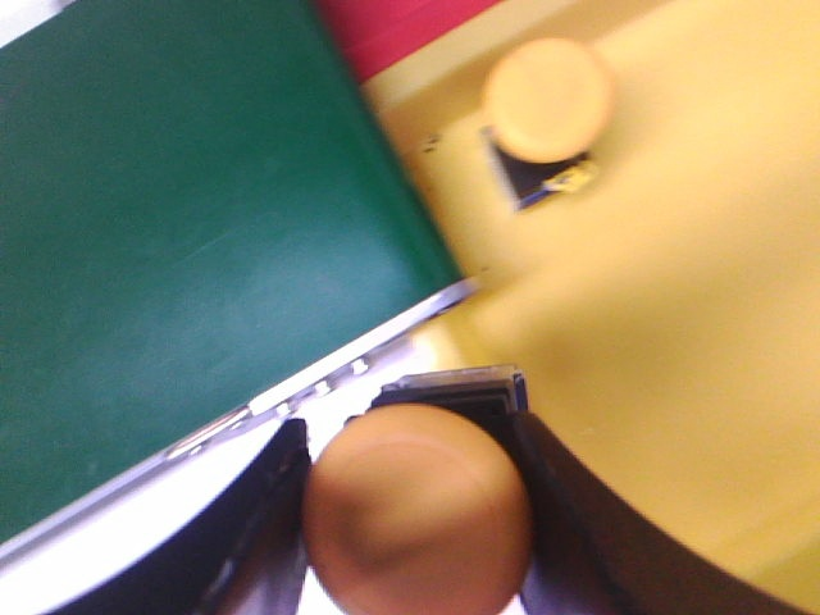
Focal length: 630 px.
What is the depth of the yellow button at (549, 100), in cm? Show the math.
Real size ~ 3.9 cm
Edge pixels: (483, 100), (613, 100)
Size in pixels = 613 - 483 = 130 px
Distance from the camera = focal length * real size / size in pixels = 630 * 3.9 / 130 = 18.9 cm
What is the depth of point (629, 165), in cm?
26.5
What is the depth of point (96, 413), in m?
0.206
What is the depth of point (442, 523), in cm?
9.4
